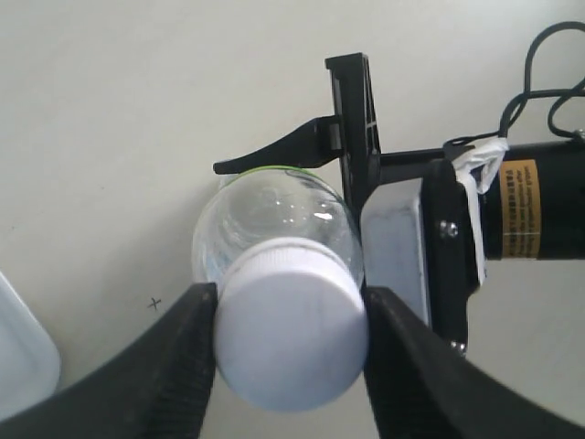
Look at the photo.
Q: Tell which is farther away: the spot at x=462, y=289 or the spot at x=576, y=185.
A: The spot at x=576, y=185.
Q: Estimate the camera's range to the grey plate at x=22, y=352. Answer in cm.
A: 30.6 cm.
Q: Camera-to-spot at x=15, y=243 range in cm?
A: 30.9 cm.
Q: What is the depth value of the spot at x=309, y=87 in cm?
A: 35.5 cm.
